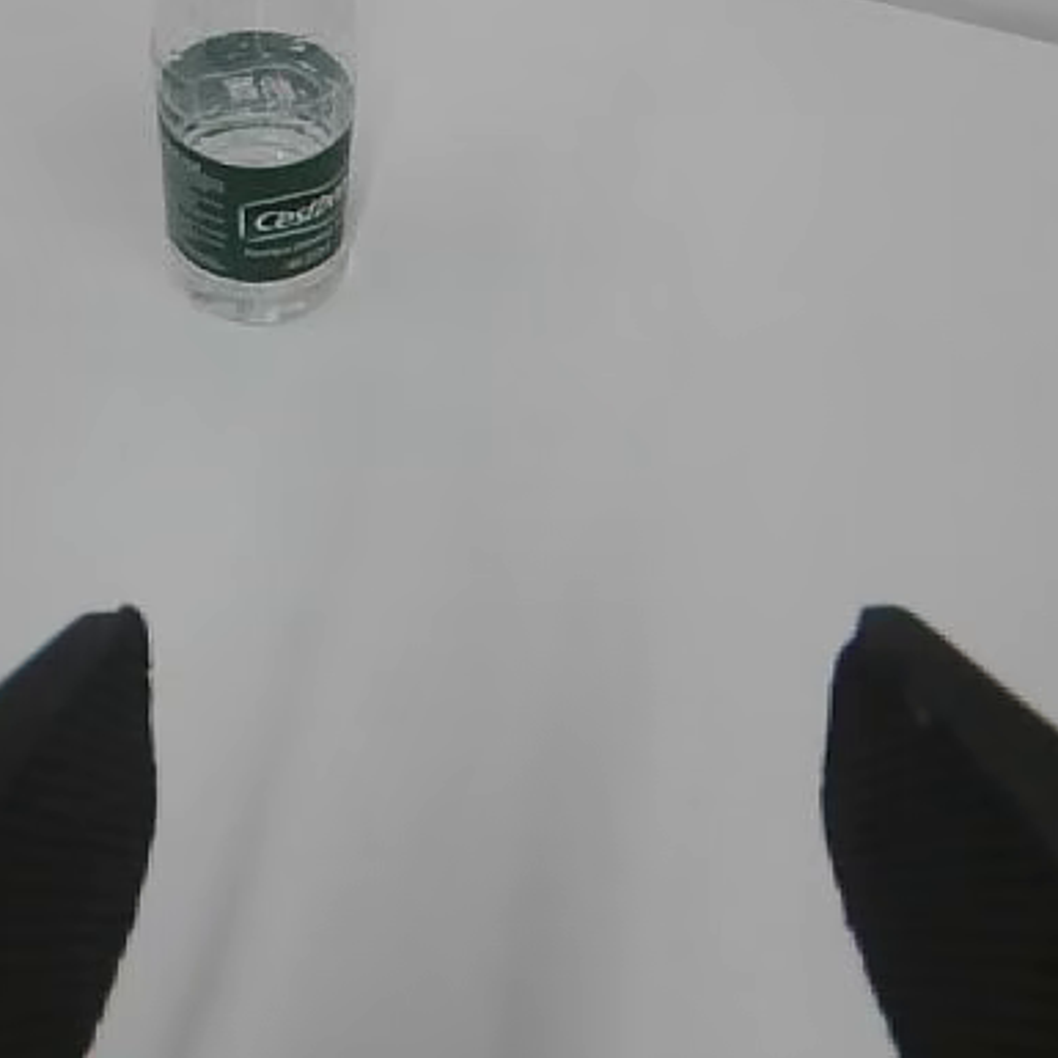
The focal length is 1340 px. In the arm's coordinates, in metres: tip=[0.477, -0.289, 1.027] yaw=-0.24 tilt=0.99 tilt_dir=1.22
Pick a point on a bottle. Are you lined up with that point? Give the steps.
Bottle: pixel (251, 45)
Where the gripper would land if lowered straight down: (307, 1019)
Gap right in the picture ≈ -0.033 m
Gap up in the picture ≈ 0.240 m
Picture right, in the arm's axes = (cos(yaw), sin(yaw)) = (cos(-0.24), sin(-0.24)) = (0.971, -0.238)
Picture up, in the arm's axes = (-sin(yaw), cos(yaw)) = (0.238, 0.971)
Move = gap right · picture right + gap up · picture up = -0.033 · (0.971, -0.238) + 0.240 · (0.238, 0.971) = (0.025, 0.241) m
New position = tip + move = (0.477, -0.289) + (0.025, 0.241) = (0.502, -0.048) m
Length of the move = √(0.025² + 0.241²) = 0.242 m
Lined up (within 0.02 m)? 0.242 ≥ 0.02, so no
